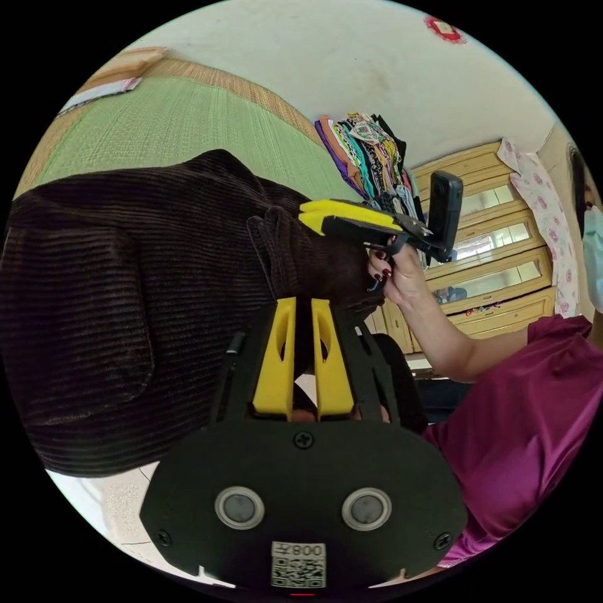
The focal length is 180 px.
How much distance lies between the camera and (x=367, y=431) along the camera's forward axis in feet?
0.16

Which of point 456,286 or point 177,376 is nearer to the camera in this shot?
point 177,376

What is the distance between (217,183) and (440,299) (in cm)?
227.2

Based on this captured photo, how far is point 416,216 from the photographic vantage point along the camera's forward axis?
78.8 cm

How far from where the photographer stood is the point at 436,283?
1705mm

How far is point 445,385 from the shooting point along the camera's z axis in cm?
97.6

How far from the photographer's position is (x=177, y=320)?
5.88 inches

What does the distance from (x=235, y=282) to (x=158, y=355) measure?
0.424 feet

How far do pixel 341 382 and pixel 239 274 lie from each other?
202 mm

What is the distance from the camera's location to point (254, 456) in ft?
0.14

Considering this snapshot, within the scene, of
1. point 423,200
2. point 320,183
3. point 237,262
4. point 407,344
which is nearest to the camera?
point 237,262

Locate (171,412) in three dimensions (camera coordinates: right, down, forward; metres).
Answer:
(-0.122, 0.096, 0.117)

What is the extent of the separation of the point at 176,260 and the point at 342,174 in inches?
39.28

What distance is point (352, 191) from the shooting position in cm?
88.2

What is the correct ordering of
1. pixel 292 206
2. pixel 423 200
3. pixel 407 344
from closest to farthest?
pixel 292 206 → pixel 423 200 → pixel 407 344

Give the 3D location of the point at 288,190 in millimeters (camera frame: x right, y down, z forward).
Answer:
(-32, -240, 317)

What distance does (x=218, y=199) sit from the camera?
21.1 cm

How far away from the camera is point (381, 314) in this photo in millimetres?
2294

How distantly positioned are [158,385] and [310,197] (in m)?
0.57

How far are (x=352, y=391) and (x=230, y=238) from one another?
240 mm

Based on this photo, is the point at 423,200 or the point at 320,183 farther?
the point at 423,200

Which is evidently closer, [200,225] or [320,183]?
[200,225]

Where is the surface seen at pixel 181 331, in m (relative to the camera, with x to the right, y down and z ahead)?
(-0.123, 0.024, 0.150)
